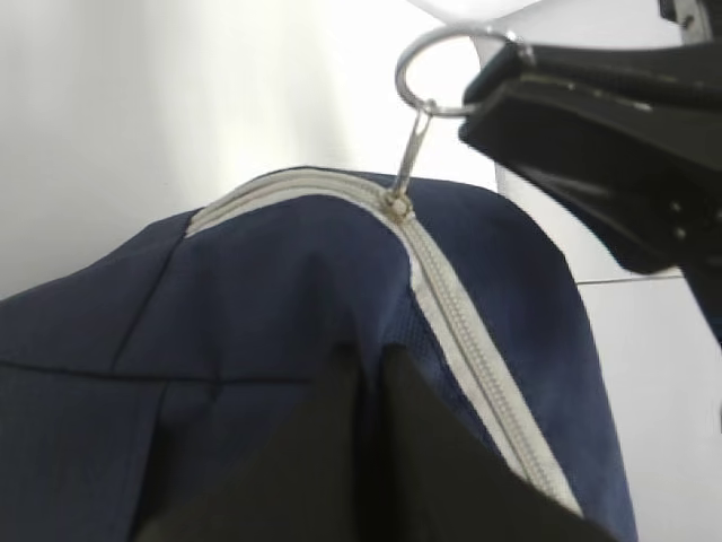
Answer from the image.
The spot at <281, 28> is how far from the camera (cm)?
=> 42.0
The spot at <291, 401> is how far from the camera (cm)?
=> 12.1
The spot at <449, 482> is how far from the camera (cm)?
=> 6.9
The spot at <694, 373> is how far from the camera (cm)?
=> 60.8
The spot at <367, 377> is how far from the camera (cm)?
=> 10.5
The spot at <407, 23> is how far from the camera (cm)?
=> 59.9
